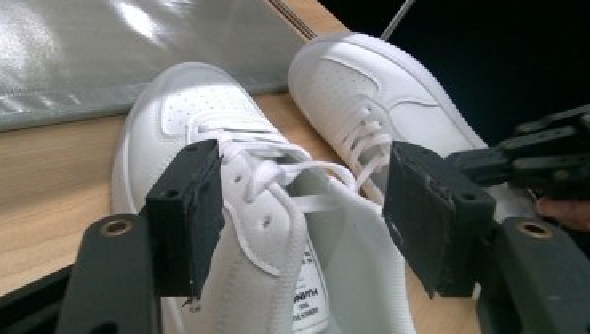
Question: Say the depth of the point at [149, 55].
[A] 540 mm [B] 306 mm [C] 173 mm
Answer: B

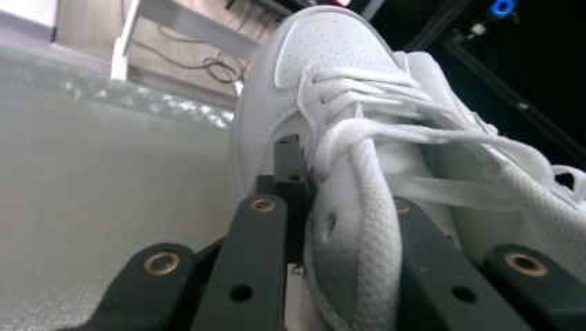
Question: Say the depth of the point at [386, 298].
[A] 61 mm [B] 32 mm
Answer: A

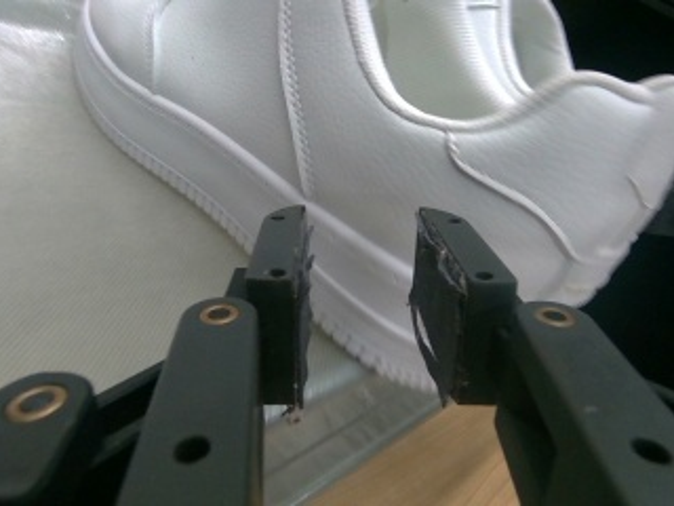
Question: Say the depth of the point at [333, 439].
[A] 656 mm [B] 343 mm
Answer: B

